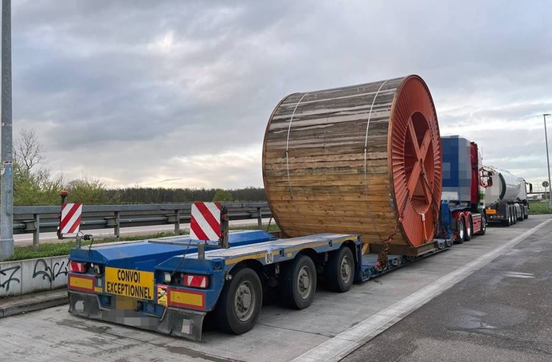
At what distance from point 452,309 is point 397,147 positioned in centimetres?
371

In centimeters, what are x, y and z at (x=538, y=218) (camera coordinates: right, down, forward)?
(2010, 284, 3439)

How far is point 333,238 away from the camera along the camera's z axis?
778 centimetres

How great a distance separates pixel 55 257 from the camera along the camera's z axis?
7.71 m

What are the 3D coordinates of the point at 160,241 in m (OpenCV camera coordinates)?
(-1.82, 0.95, 7.03)

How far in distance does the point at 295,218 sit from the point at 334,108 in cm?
268

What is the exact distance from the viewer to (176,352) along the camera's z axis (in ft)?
16.2

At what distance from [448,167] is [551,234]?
648 cm

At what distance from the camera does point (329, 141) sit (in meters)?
9.52

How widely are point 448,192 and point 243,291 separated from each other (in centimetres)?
1301

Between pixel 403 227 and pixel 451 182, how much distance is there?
8302 millimetres

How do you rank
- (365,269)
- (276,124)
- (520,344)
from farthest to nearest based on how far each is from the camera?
(276,124), (365,269), (520,344)

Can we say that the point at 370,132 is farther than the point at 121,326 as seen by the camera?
Yes

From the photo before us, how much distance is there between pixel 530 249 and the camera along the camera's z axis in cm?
1412

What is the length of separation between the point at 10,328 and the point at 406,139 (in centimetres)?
896

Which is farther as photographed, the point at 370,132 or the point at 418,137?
the point at 418,137

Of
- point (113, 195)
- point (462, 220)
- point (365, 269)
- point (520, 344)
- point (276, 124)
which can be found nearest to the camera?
point (520, 344)

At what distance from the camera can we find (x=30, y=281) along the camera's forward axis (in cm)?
730

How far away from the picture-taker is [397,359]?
4.67 metres

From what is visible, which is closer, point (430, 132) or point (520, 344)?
point (520, 344)

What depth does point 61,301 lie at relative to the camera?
7.19 m

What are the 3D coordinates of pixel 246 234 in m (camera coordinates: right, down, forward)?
(-0.56, 1.00, 8.48)

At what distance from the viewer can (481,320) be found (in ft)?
20.1
